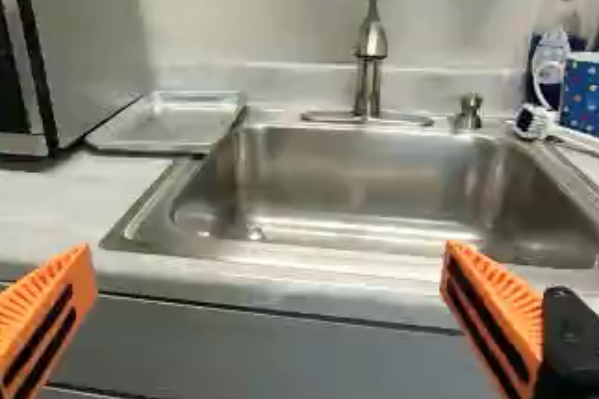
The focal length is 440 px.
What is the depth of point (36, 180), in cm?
65.2
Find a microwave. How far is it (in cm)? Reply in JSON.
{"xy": [34, 28], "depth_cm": 59.9}
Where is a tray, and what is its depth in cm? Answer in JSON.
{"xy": [165, 121], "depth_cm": 87.4}
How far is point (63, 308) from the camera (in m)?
0.157
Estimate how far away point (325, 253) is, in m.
0.484
